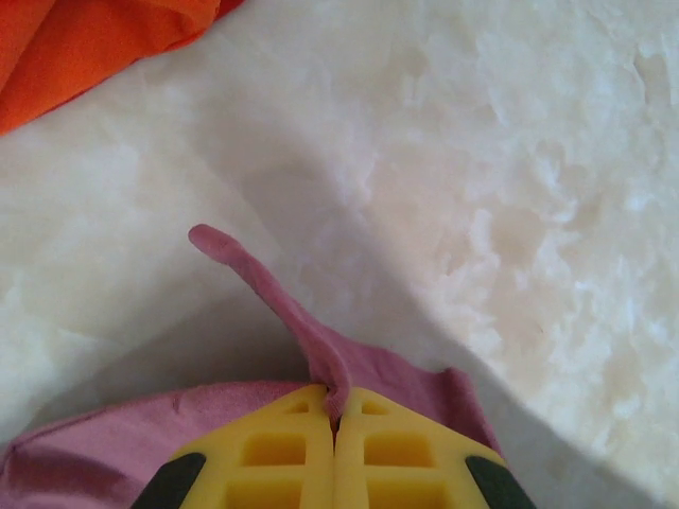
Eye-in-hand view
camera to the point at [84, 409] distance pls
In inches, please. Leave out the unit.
6.5

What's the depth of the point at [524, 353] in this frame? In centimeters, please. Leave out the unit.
24.2

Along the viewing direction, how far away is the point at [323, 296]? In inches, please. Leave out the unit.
7.7

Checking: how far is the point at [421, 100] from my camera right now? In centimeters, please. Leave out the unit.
20.5

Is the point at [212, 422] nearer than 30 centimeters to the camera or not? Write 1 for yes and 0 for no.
1

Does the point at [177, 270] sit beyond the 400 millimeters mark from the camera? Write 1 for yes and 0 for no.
0

